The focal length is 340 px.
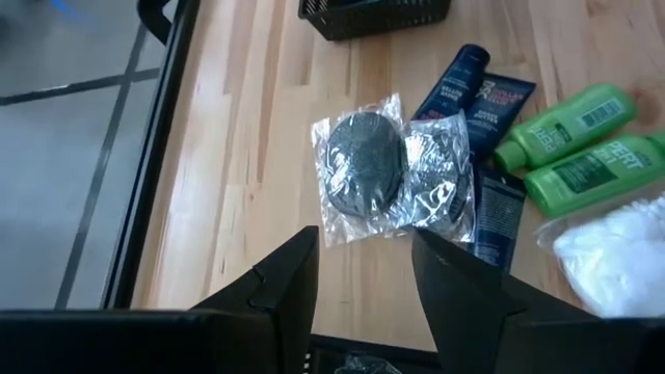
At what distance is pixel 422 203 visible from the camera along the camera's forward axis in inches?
10.42

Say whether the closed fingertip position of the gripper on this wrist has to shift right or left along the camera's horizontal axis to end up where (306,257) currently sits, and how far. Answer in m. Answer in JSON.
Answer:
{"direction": "left", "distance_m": 0.017}

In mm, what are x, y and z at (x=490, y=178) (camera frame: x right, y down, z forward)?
(119, -9, 256)

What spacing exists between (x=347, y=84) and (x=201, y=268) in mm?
243

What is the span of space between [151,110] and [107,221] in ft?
4.91

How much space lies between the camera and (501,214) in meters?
0.25

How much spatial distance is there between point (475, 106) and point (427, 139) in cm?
5.4

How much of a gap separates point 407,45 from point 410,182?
6.48 inches

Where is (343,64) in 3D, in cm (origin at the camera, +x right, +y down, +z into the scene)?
(0.9, -13.8, 36.9)

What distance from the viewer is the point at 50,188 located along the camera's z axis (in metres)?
1.82

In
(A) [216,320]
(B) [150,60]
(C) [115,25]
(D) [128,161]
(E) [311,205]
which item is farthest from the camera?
(C) [115,25]

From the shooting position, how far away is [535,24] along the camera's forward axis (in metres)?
0.31

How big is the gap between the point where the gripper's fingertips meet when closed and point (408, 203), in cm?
17.0

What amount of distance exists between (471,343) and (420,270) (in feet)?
0.10

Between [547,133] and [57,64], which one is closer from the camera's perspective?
[547,133]

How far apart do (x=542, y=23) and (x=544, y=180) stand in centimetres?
16.9

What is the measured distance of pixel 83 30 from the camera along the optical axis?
2.25 m

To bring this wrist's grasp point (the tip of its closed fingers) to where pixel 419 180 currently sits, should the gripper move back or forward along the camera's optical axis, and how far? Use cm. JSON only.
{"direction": "forward", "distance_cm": 16.2}

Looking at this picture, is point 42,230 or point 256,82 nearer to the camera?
point 256,82

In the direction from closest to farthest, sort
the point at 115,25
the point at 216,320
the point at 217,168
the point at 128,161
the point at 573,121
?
1. the point at 216,320
2. the point at 573,121
3. the point at 217,168
4. the point at 128,161
5. the point at 115,25

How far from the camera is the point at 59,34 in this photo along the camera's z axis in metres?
2.33

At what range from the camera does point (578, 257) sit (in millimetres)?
229

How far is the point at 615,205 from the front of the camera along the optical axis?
236mm

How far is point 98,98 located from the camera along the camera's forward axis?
1955 mm

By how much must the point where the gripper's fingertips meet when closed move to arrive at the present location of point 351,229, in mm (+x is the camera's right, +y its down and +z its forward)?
(5, 15, 188)

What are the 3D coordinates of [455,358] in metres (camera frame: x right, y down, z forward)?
(0.027, 0.038, 0.076)

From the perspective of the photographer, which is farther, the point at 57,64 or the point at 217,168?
the point at 57,64
